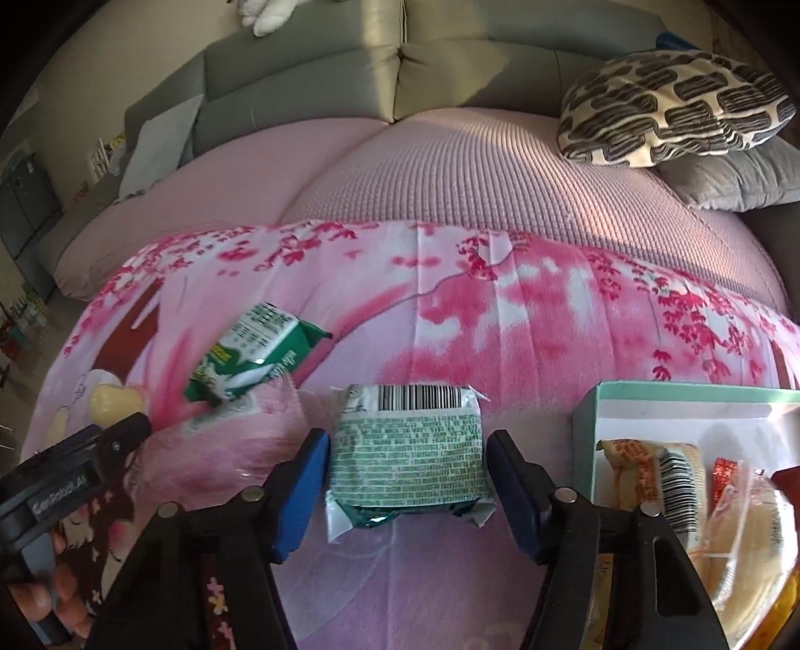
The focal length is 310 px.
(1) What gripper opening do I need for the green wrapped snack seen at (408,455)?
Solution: 5.7 cm
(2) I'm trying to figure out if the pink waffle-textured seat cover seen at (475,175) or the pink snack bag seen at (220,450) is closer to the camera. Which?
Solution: the pink snack bag
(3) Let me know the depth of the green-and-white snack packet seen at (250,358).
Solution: 14.4 cm
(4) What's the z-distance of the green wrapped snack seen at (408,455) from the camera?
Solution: 10.7 cm
